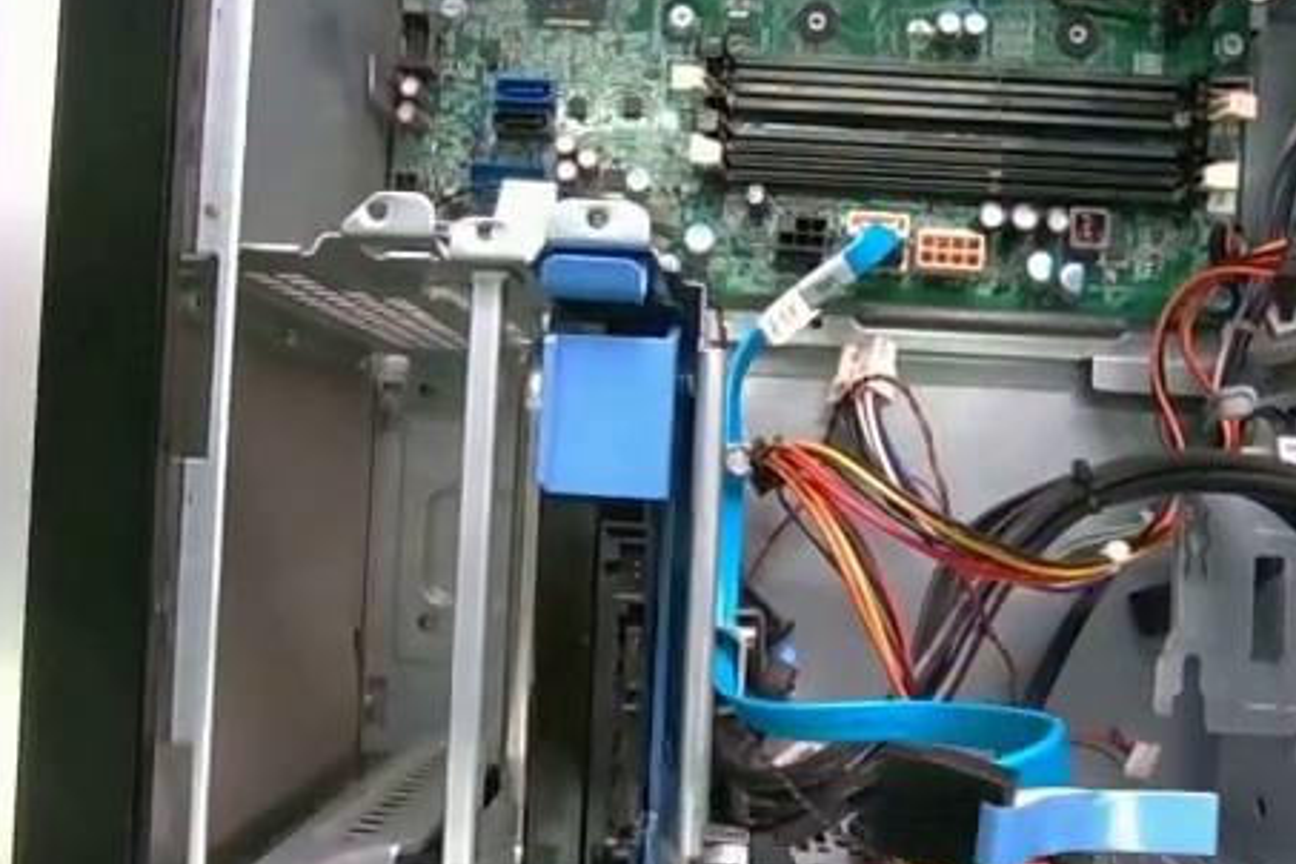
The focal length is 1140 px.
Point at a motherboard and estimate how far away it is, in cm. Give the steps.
Location: (765, 10)
Endpoints: (401, 48), (1248, 48)
Size in pixels = 1248 - 401 = 847 px
Physical size ≈ 24.2 cm
Distance from the camera = focal length * physical size / size in pixels = 1140 * 24.2 / 847 = 32.6 cm
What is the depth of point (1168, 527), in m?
0.287
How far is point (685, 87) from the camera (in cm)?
30.7
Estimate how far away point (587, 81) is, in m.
0.326
